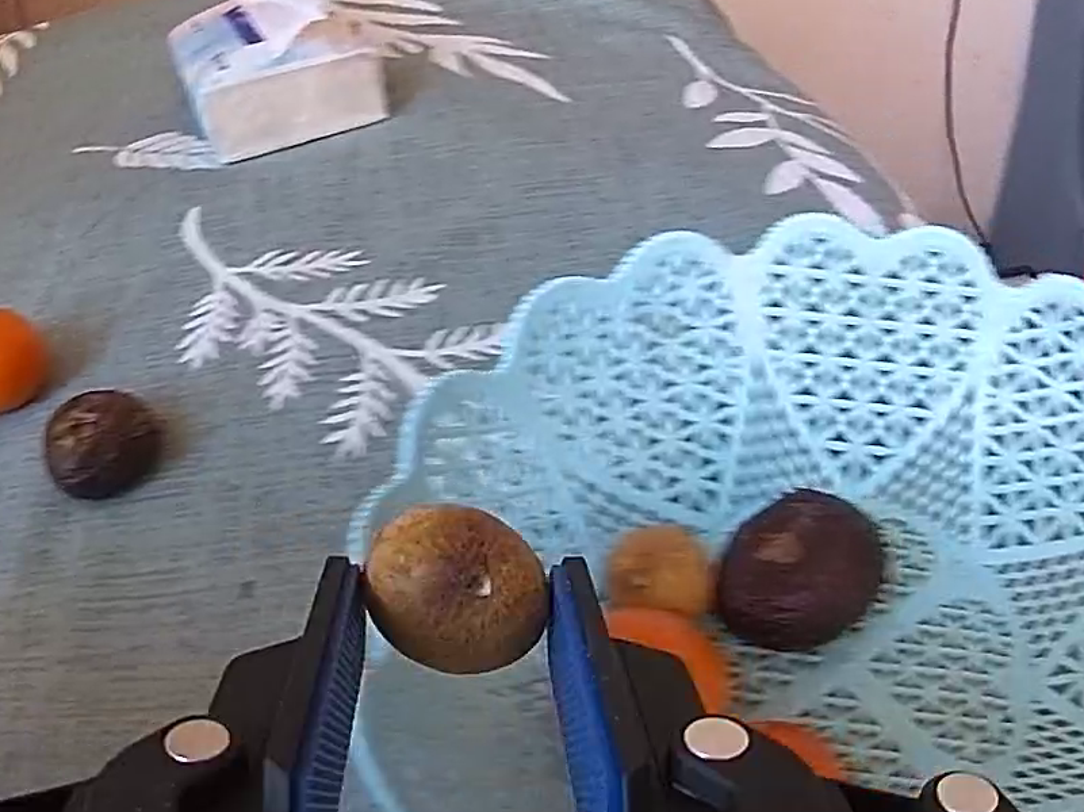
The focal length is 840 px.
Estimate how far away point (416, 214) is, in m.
0.344
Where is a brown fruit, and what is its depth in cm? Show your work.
Position in the image: (455, 590)
Edge pixels: (367, 590), (547, 590)
Span in pixels = 547 - 367 = 180 px
Actual span ≈ 2.5 cm
Depth = focal length * actual span / span in pixels = 840 * 2.5 / 180 = 11.7 cm
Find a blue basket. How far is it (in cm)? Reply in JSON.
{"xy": [1068, 412], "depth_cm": 18.0}
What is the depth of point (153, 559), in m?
0.224
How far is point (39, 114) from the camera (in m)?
0.472
